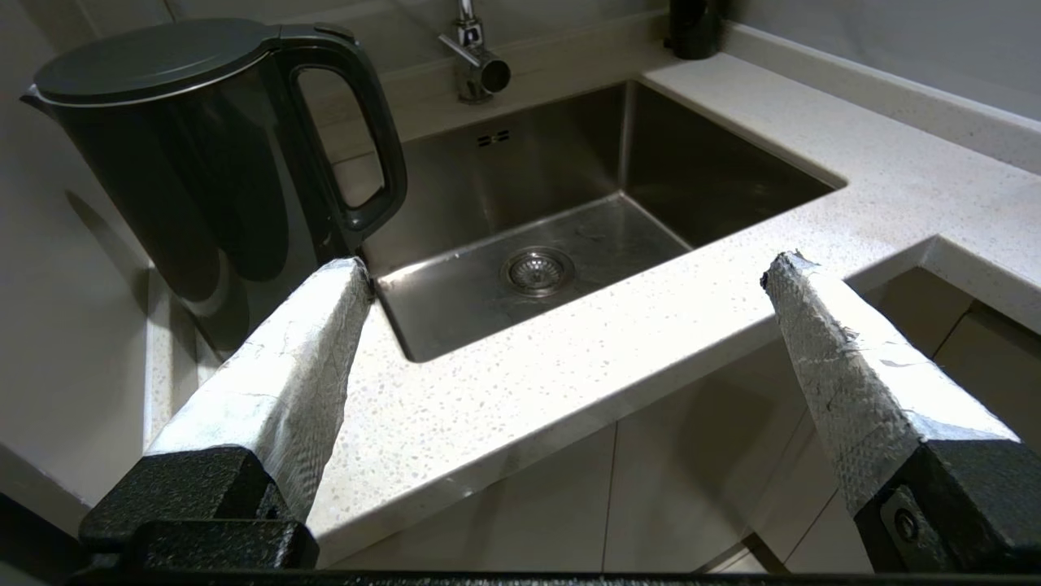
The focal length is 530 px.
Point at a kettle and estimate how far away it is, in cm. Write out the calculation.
Pixel: (204, 163)
Endpoints: (124, 219), (355, 40)
Size in pixels = sqrt((355 - 124)^2 + (219 - 40)^2) = 292 px
Actual size ≈ 18.1 cm
Distance from the camera = focal length * actual size / size in pixels = 530 * 18.1 / 292 = 32.9 cm
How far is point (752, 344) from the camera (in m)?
0.448
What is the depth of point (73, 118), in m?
0.279
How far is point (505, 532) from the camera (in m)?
0.460
